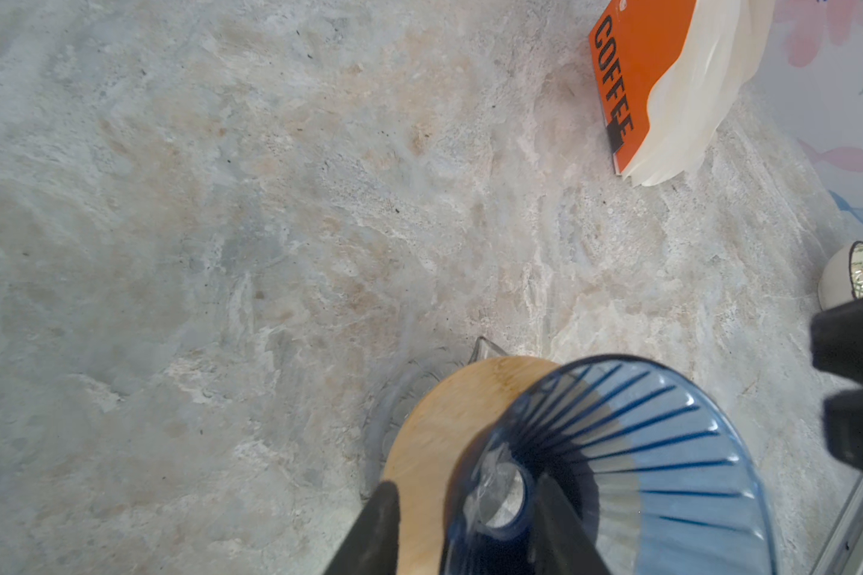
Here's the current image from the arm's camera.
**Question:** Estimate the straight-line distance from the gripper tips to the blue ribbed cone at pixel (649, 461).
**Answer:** 7.0 centimeters

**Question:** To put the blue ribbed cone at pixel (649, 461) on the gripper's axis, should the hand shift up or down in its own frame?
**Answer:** down

